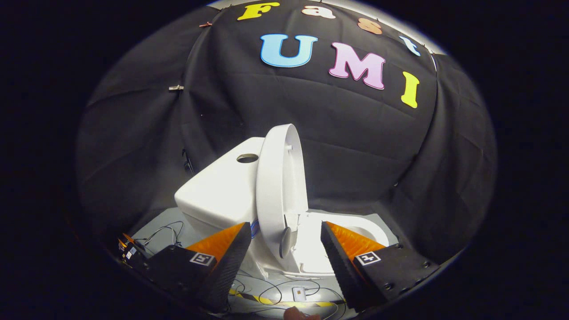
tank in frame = Yes.
